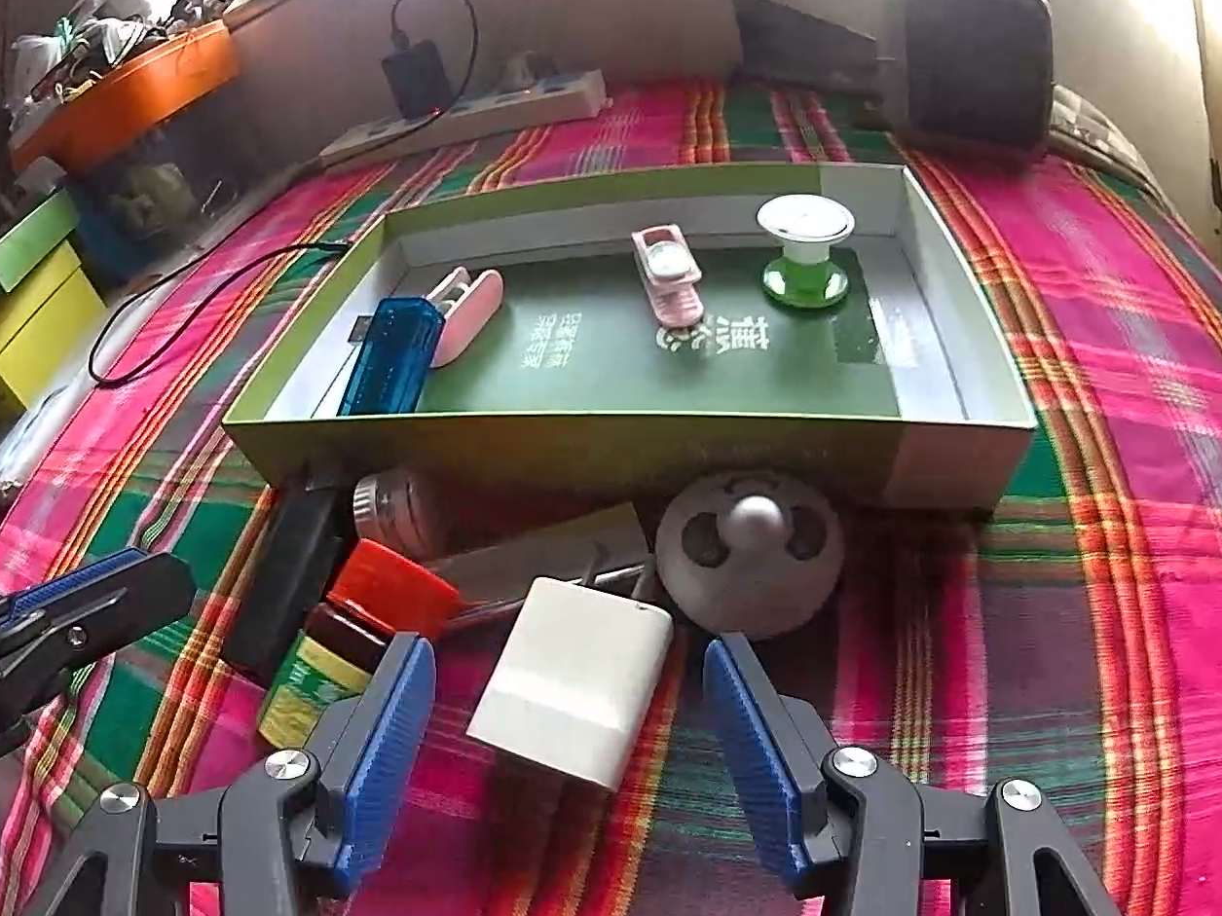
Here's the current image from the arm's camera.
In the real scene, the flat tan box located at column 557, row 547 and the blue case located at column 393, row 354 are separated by 9.4cm, point to point.
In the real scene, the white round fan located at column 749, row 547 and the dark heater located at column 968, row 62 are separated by 34.3cm, point to point.
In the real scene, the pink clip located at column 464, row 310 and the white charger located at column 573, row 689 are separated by 15.9cm, point to point.
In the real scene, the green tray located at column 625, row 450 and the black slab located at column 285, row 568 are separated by 9.7cm, point to point.
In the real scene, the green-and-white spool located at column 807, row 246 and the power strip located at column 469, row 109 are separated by 36.7cm, point to point.
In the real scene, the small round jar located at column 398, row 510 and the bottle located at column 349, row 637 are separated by 4.2cm, point to point.
